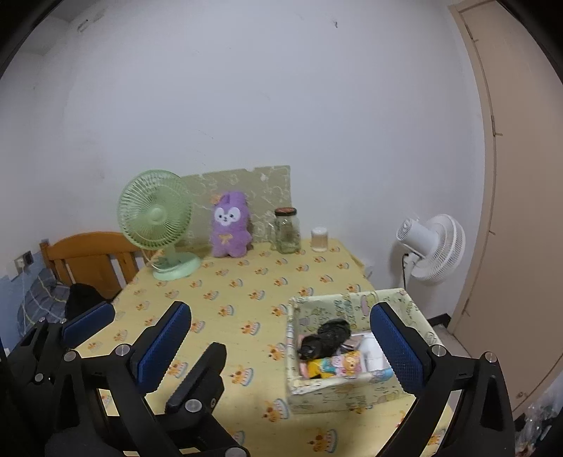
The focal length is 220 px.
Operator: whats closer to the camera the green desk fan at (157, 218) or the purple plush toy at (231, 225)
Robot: The green desk fan, it seems.
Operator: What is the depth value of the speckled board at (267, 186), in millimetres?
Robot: About 745 mm from the camera.
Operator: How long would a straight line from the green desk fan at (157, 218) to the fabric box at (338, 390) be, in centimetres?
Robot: Best guess: 51.8 cm.
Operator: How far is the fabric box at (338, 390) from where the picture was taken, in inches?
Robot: 7.3 in.
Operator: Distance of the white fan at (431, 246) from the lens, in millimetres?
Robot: The depth is 648 mm.
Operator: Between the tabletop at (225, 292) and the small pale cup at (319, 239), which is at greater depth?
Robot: The small pale cup is further.
